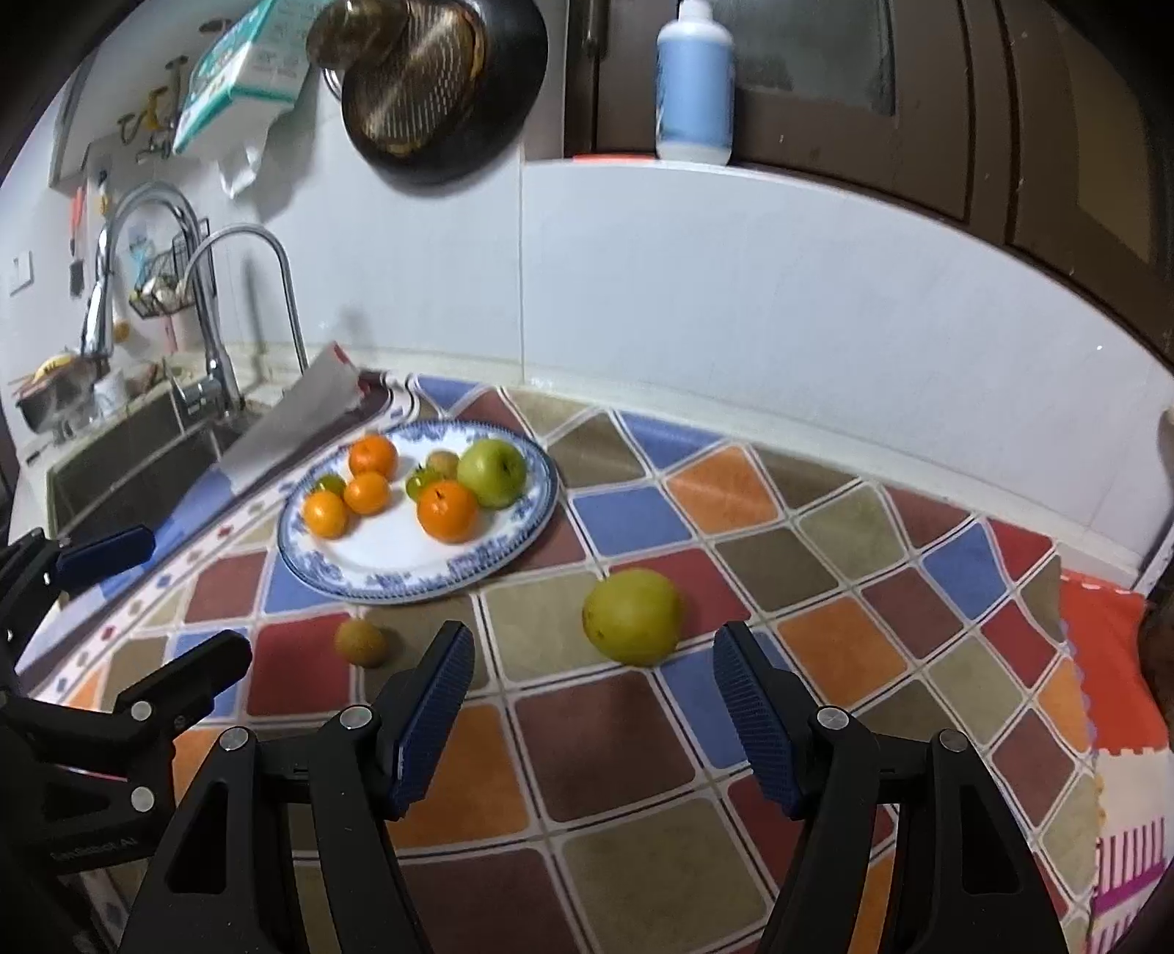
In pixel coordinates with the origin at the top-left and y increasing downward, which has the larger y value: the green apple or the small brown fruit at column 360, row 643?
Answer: the small brown fruit
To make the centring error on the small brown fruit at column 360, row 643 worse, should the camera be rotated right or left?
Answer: right
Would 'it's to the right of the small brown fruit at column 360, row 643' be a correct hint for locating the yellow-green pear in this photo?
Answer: yes
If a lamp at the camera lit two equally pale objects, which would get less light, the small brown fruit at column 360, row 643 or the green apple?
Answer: the green apple
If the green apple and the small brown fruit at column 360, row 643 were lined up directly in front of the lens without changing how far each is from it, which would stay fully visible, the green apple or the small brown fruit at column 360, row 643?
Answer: the small brown fruit
